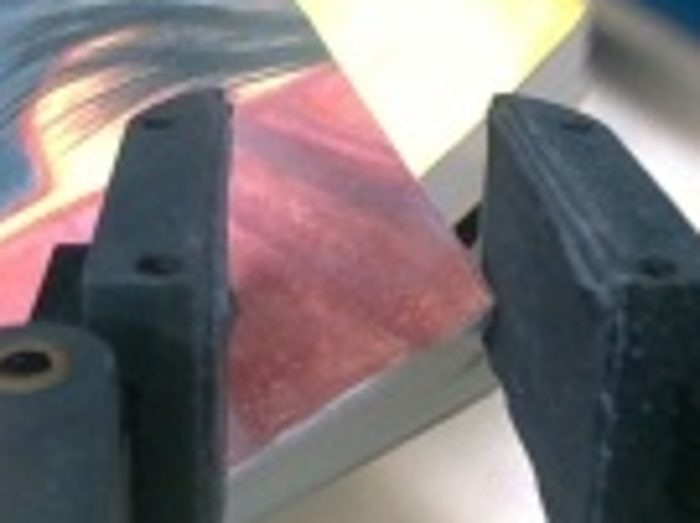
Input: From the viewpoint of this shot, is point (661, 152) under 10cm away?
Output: no
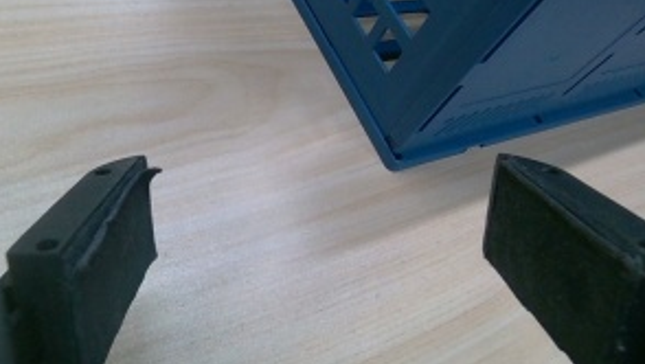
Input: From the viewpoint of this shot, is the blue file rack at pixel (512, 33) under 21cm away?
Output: yes
